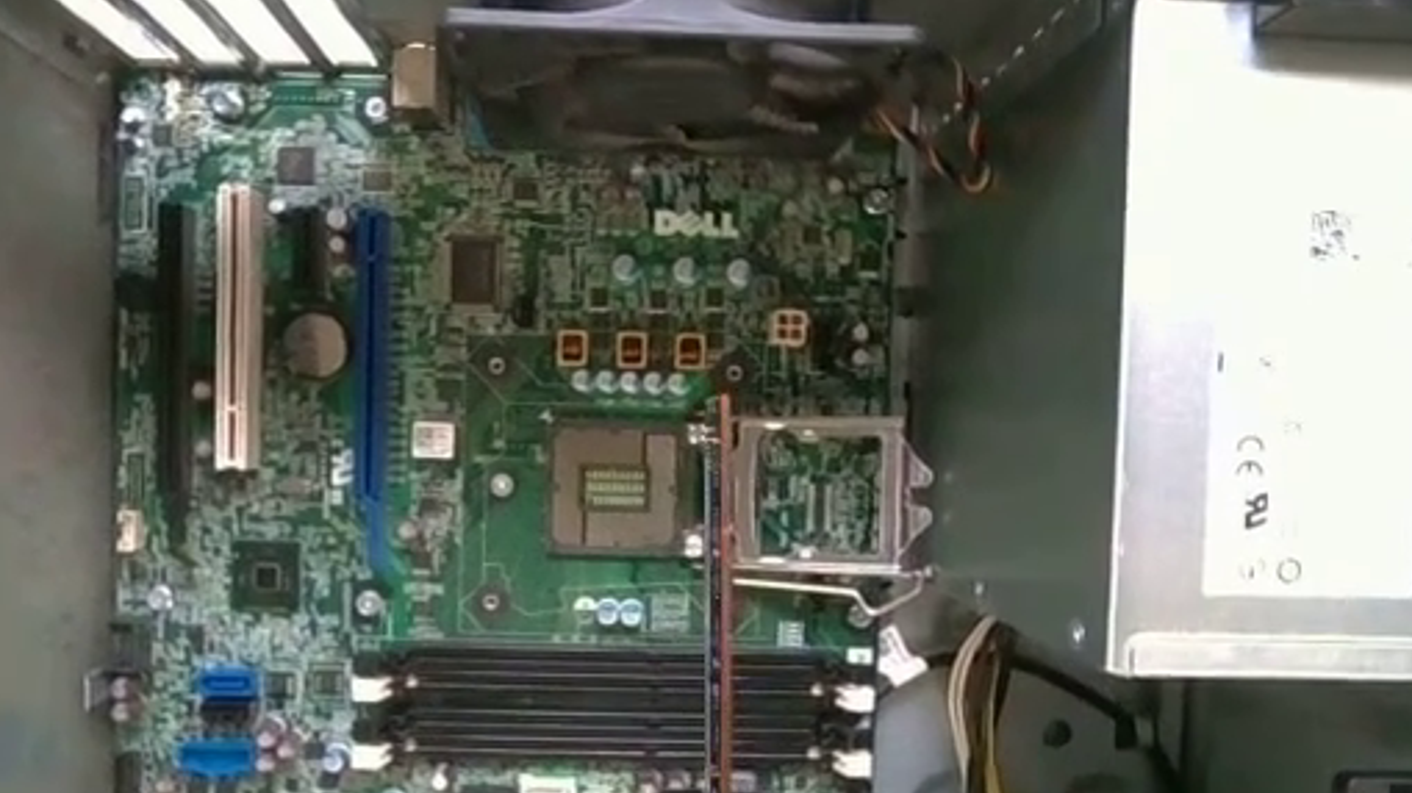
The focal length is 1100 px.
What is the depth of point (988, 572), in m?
0.277
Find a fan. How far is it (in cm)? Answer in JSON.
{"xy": [697, 26], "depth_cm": 20.2}
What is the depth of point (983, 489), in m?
0.284
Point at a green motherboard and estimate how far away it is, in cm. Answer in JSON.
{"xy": [486, 339], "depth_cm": 34.6}
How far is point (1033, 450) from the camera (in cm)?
25.0
